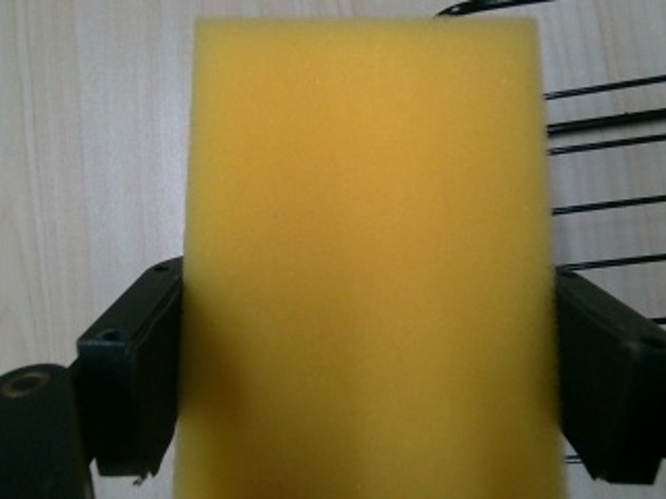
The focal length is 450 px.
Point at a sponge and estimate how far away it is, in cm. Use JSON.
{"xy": [369, 369], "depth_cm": 7.7}
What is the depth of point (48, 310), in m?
0.184
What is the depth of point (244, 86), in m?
0.083
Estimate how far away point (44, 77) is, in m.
0.196
